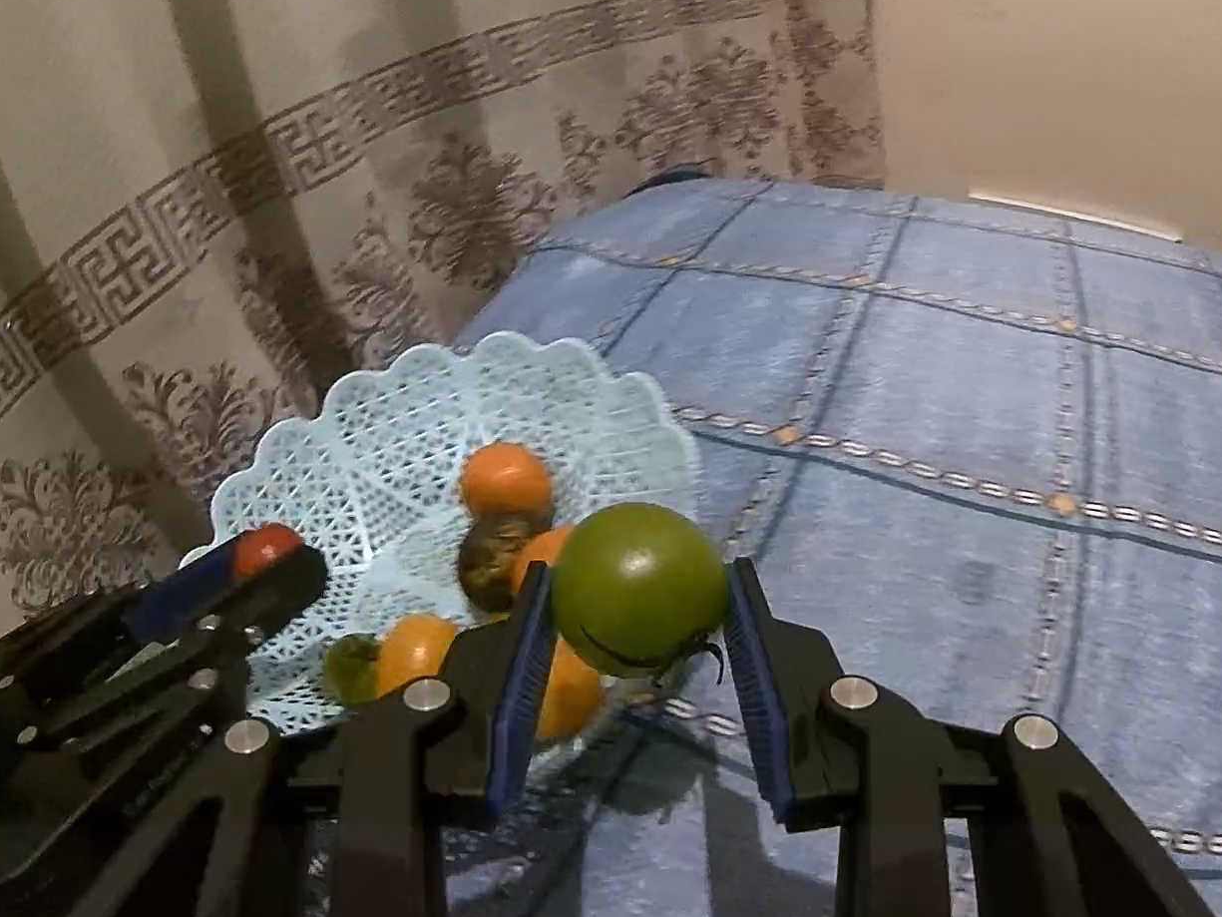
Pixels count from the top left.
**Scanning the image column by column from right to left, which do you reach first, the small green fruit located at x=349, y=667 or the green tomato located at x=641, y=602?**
the green tomato

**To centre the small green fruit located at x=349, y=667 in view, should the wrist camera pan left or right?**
left

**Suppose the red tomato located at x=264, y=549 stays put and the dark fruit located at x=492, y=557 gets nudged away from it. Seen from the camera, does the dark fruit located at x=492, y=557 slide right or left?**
right

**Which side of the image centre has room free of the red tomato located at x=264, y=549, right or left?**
right

